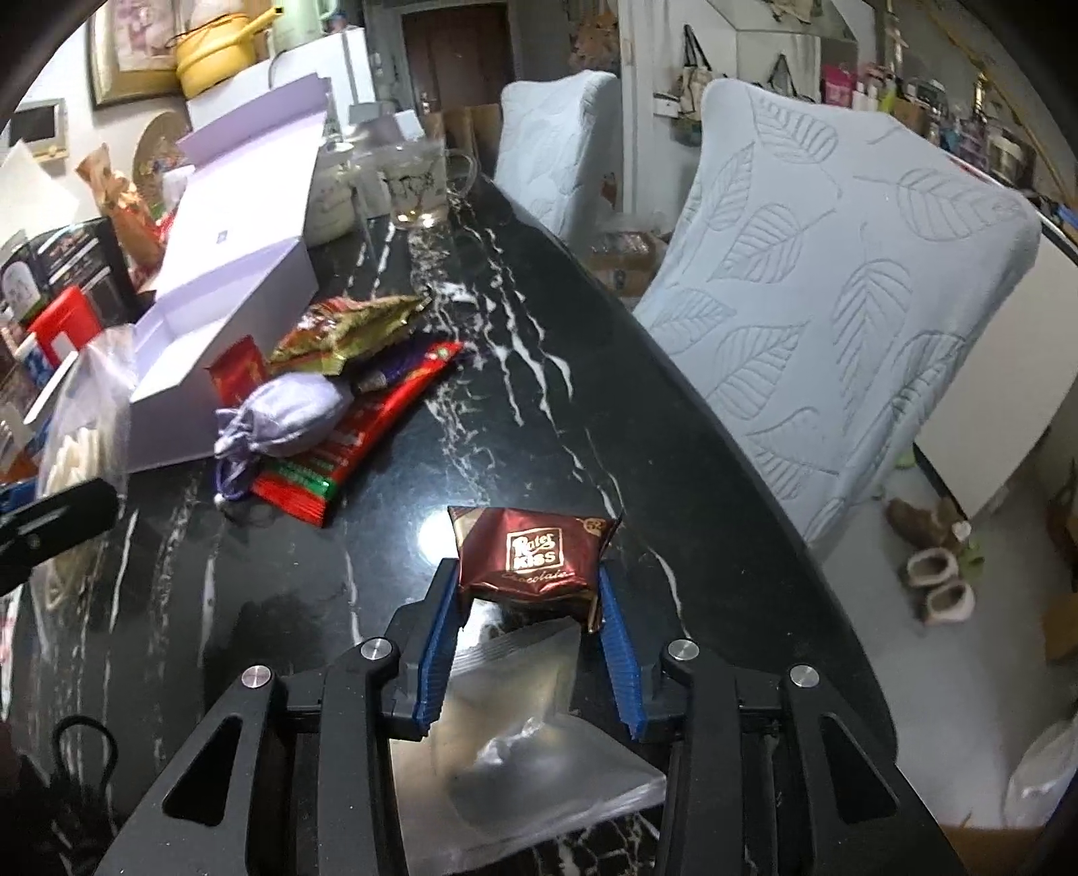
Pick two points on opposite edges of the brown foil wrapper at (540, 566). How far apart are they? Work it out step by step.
Physical size: about 4.0 cm
Opposite edges: (458, 555), (597, 574)
Size in pixels = sqrt((597 - 458)^2 + (574 - 555)^2) = 140 px
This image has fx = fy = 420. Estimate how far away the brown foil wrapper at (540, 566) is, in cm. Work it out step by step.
Depth = focal length * physical size / size in pixels = 420 * 4.0 / 140 = 12.0 cm
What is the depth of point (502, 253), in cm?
35.0
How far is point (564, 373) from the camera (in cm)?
22.7
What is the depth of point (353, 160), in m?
0.403
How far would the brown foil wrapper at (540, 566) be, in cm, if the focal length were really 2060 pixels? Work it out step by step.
Depth = focal length * physical size / size in pixels = 2060 * 4.0 / 140 = 58.9 cm
